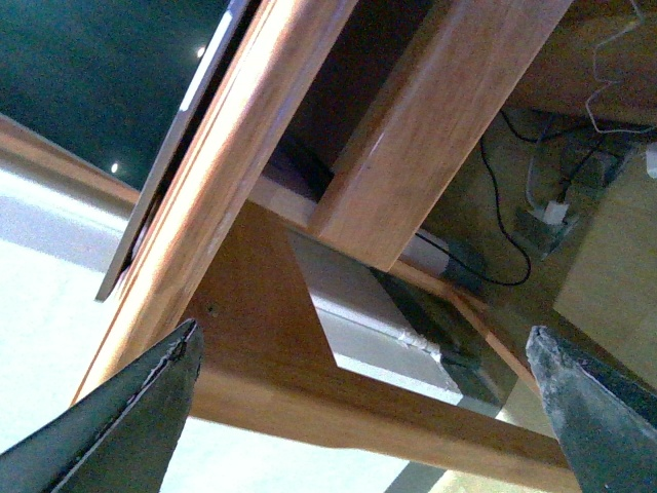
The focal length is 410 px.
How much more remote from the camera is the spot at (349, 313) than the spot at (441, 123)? Around 587 millimeters deeper.
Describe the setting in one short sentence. It is a tilted view of wooden furniture, with cables and plugs behind it.
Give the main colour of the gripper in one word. Grey
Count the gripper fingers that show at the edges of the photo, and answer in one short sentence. There are two gripper fingers.
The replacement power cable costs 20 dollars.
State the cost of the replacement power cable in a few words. 20 dollars
